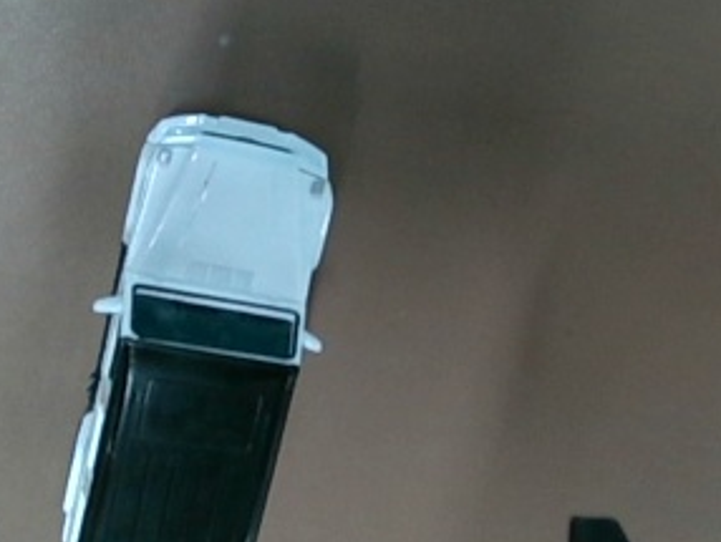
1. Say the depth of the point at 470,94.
Close to 10.7 inches.
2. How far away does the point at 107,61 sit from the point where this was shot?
The camera is 10.0 inches from the point at 107,61.
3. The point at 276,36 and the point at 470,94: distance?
I get 2.2 inches.
